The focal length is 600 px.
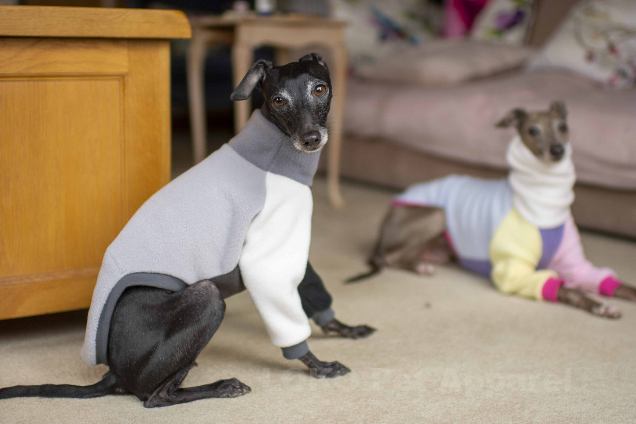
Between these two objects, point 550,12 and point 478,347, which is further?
point 550,12

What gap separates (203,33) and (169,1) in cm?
202

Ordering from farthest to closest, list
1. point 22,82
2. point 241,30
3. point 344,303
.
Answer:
point 241,30, point 344,303, point 22,82

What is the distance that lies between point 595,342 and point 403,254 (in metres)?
0.81

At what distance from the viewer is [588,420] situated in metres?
1.28

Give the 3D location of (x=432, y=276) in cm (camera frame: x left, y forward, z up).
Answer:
(-43, 224, -24)

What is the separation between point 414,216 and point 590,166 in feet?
2.77

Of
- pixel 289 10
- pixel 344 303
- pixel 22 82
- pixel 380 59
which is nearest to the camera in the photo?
pixel 22 82

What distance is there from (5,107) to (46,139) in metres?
0.11

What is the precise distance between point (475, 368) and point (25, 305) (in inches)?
45.7

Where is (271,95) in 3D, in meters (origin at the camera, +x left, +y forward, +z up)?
(0.10, 1.33, 0.26)

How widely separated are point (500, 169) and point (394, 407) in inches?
72.6

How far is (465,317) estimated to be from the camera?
1850 millimetres

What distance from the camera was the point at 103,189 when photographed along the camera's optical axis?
156 centimetres

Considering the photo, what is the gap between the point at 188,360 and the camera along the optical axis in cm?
126

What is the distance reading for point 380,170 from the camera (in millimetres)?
3535

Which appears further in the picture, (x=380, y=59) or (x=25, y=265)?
(x=380, y=59)

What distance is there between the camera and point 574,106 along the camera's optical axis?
2.63 meters

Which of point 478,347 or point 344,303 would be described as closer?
point 478,347

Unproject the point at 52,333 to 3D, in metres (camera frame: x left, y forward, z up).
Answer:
(0.74, 1.66, -0.34)

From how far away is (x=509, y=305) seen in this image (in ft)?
6.38

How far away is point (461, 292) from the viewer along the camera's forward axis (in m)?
2.07

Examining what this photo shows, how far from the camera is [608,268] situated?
2.19 metres
